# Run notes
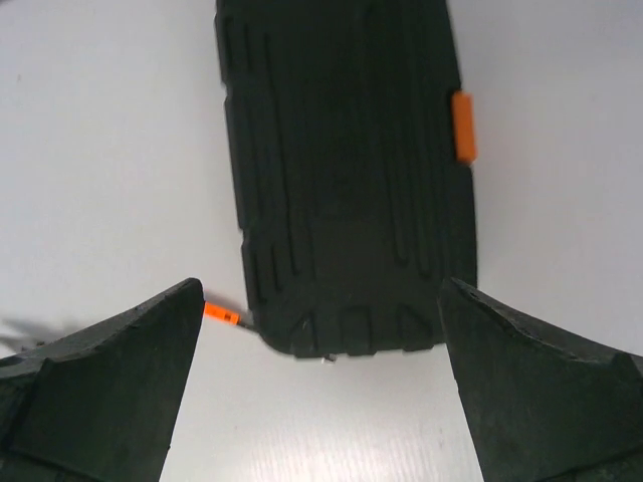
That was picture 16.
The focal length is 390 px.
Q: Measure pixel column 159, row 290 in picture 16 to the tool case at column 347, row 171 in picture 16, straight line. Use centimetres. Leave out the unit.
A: 20.5
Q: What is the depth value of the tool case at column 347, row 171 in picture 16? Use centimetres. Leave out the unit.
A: 22.3
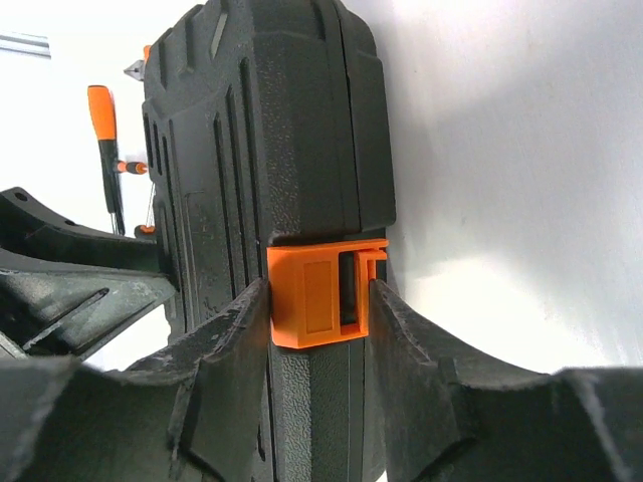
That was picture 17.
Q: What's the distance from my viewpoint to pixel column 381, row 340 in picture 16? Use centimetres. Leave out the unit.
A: 22.5
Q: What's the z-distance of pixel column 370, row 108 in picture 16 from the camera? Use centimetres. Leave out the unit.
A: 21.9
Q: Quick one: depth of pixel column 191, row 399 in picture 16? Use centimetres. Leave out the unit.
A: 32.9
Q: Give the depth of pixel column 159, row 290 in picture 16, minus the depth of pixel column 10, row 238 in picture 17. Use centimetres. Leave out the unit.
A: 9.3
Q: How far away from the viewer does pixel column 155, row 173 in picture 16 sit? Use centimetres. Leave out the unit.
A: 32.8
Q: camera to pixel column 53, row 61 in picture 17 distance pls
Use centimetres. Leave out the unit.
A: 71.8
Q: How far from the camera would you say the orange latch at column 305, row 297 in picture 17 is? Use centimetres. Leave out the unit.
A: 14.1
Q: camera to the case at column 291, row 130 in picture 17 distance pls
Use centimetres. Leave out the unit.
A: 13.5
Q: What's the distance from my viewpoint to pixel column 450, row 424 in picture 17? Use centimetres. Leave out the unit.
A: 5.5
